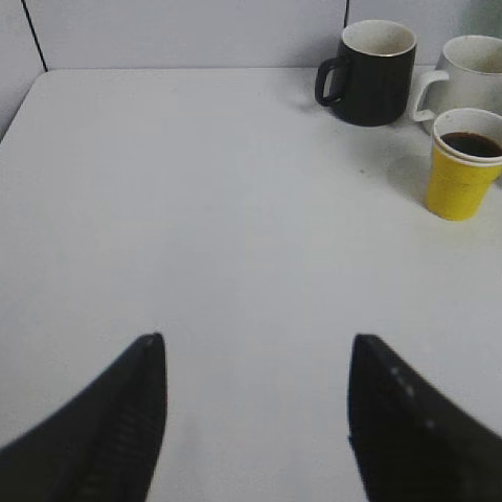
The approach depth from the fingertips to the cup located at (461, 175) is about 33.6cm.
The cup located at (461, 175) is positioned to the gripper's right.
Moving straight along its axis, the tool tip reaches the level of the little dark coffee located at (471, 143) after 38.0cm.
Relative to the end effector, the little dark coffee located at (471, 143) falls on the right.
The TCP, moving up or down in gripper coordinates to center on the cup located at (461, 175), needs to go 3.7cm down.
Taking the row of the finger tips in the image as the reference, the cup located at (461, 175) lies above it.
